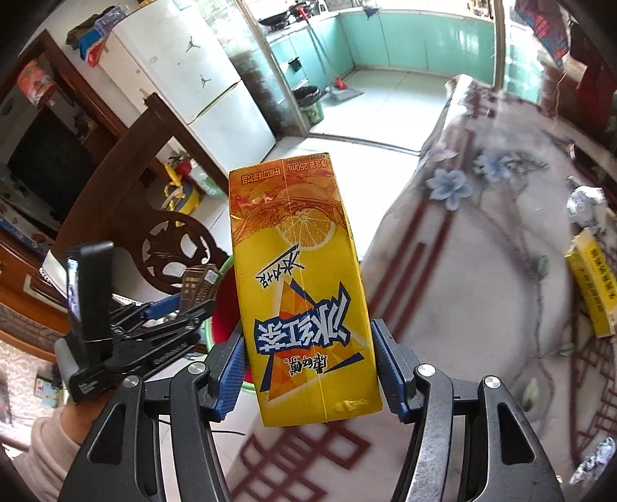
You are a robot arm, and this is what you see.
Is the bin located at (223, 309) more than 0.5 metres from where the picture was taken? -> no
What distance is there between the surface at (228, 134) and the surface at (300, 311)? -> Approximately 1.554 metres.
